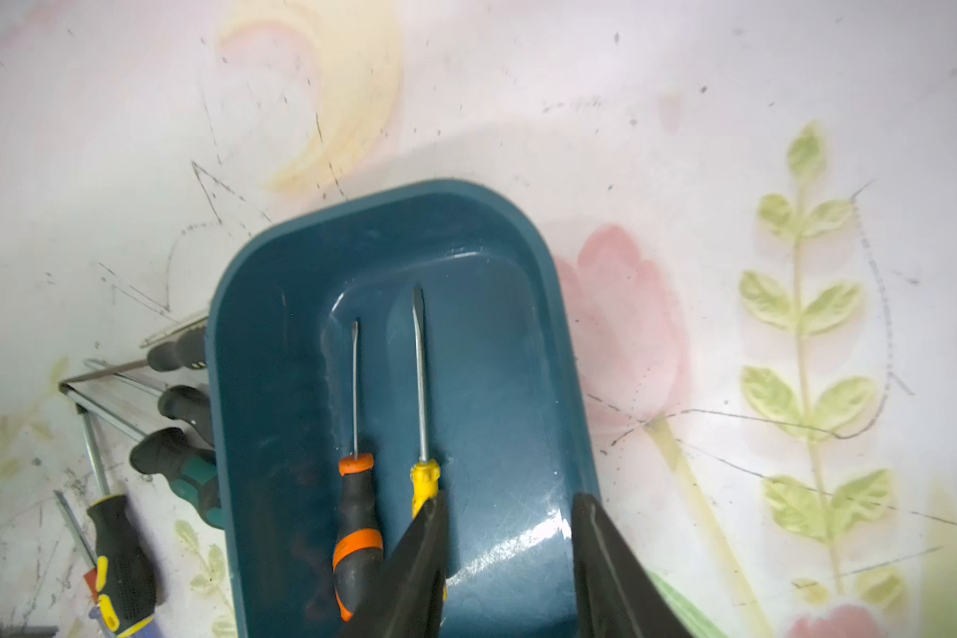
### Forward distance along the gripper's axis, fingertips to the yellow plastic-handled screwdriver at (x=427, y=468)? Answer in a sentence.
The yellow plastic-handled screwdriver at (x=427, y=468) lies ahead of the gripper tips, along the gripper axis, by 0.080 meters.

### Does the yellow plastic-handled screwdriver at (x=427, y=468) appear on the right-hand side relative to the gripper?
no

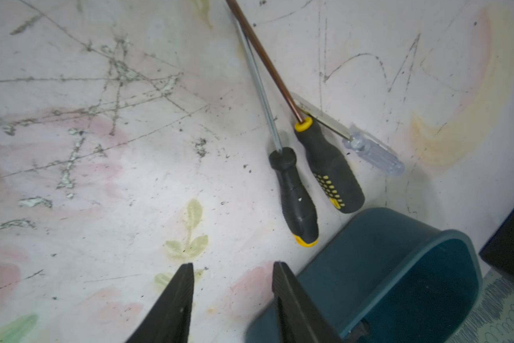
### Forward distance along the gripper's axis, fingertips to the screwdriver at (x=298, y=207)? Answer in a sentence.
The screwdriver at (x=298, y=207) lies ahead of the gripper tips, along the gripper axis, by 0.064 meters.

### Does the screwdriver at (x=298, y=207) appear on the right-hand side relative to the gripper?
yes

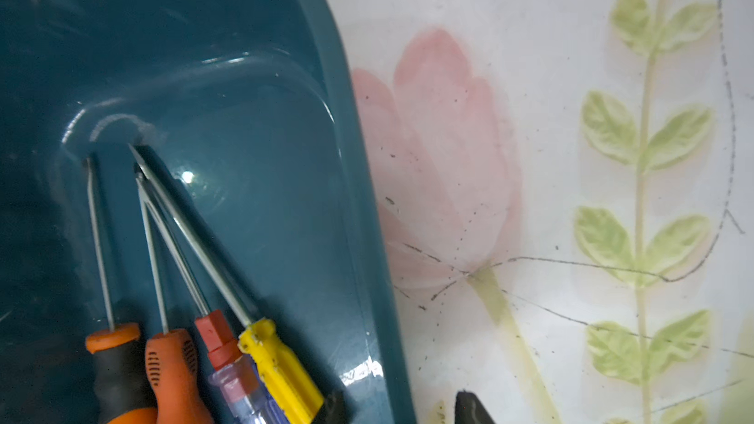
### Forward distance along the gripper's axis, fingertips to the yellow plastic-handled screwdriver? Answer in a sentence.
The yellow plastic-handled screwdriver lies ahead of the gripper tips, along the gripper axis, by 0.036 meters.

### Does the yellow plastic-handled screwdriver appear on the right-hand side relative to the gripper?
no

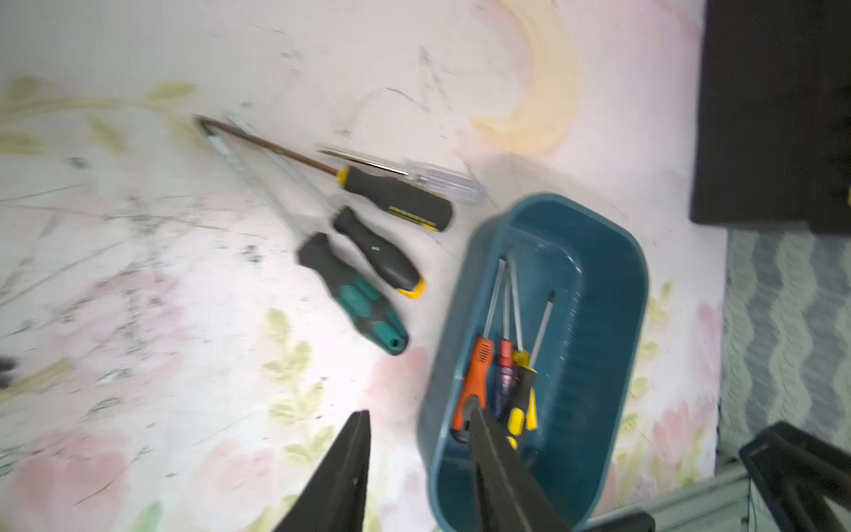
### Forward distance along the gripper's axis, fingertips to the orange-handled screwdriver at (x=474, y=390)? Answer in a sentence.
The orange-handled screwdriver at (x=474, y=390) lies ahead of the gripper tips, along the gripper axis, by 0.120 meters.

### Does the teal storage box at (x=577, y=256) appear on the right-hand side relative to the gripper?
yes

